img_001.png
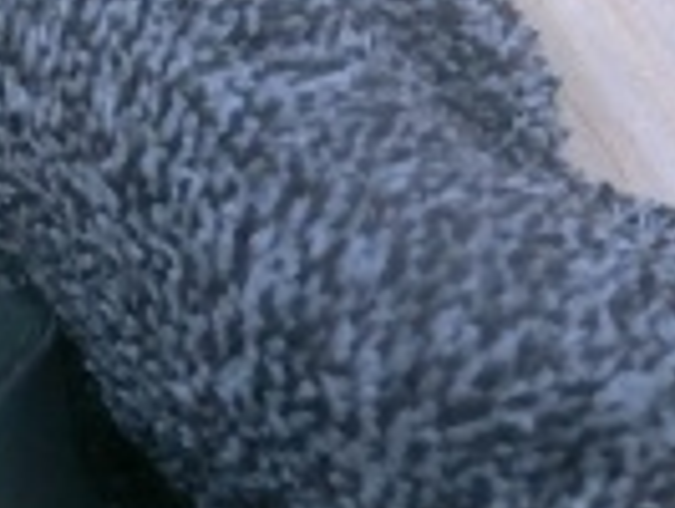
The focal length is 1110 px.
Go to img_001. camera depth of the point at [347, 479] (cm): 7.7
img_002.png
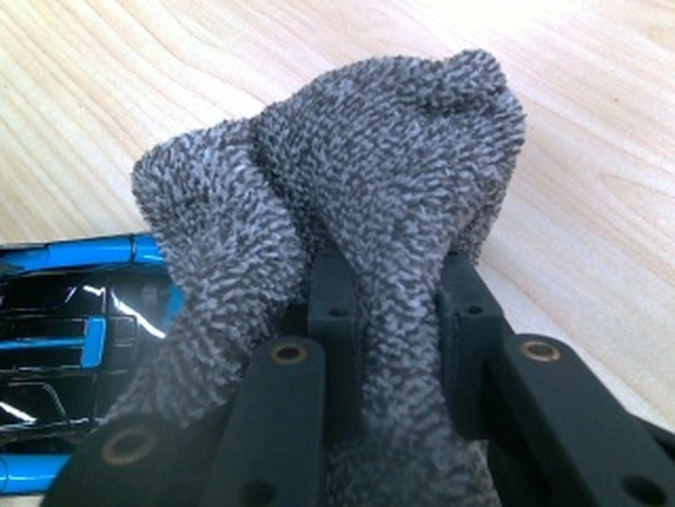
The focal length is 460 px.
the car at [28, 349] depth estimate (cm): 10.4
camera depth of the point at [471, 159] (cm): 8.4
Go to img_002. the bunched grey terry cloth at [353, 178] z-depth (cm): 8.5
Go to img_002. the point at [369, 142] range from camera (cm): 8.5
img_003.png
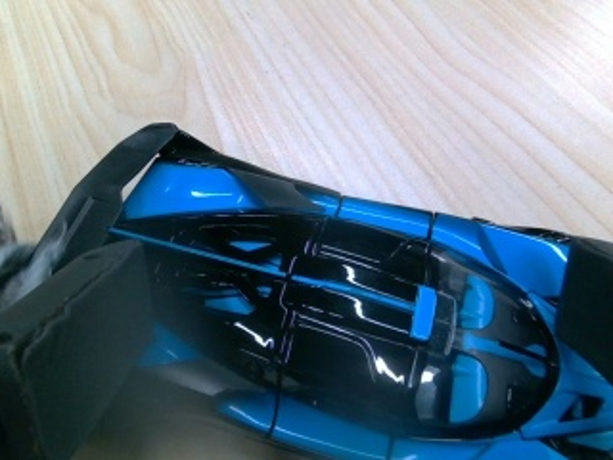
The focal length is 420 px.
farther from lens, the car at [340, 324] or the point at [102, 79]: point at [102, 79]
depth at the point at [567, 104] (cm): 15.5
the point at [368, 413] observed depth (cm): 8.4
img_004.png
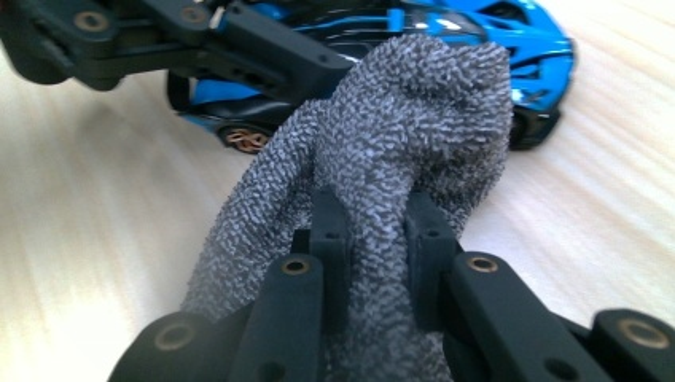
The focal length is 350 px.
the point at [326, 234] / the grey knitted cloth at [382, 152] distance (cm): 2.2
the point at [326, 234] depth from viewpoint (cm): 7.0
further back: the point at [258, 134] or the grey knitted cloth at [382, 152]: point at [258, 134]
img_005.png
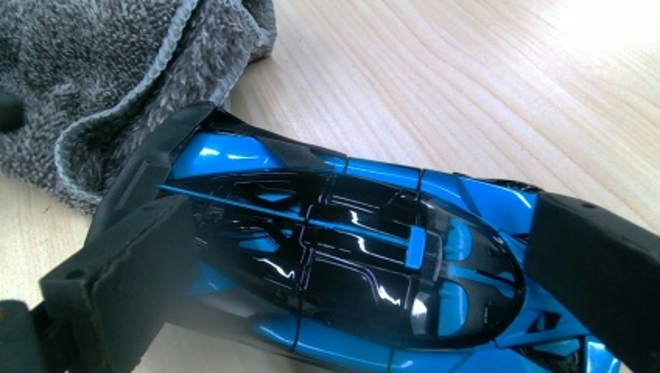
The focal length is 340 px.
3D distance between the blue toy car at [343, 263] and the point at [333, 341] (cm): 2.0
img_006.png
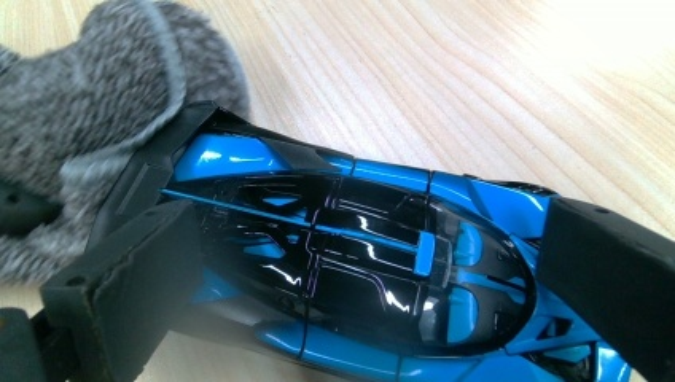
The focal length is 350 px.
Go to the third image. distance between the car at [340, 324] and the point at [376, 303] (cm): 0.9
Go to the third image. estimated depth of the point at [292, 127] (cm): 15.7
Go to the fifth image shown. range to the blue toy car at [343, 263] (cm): 8.6
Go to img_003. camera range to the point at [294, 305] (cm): 8.8
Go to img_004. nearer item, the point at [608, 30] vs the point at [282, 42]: point at [282, 42]
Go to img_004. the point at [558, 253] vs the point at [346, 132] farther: point at [558, 253]
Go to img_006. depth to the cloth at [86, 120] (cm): 10.0
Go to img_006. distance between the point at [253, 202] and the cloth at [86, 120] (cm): 5.5
